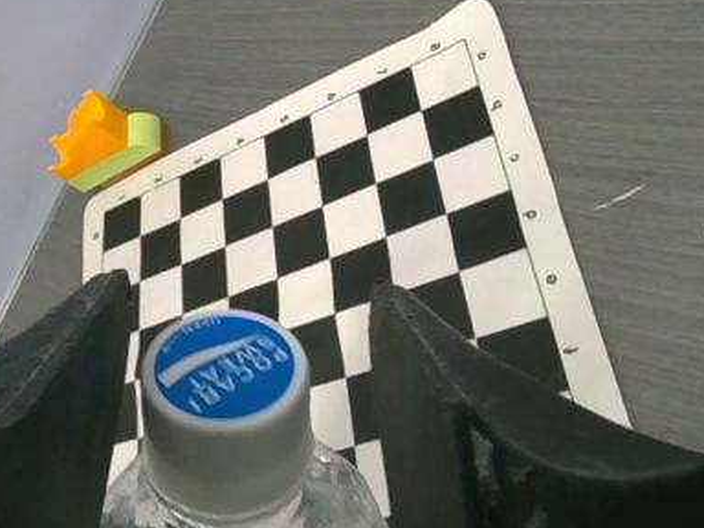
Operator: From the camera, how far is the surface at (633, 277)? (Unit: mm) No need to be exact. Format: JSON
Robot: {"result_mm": 380}
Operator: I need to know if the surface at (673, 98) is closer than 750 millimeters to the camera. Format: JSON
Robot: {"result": true}
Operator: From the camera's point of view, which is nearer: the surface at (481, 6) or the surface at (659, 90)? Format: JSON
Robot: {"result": "surface at (659, 90)"}
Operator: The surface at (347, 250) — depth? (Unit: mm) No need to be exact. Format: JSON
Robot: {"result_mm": 462}
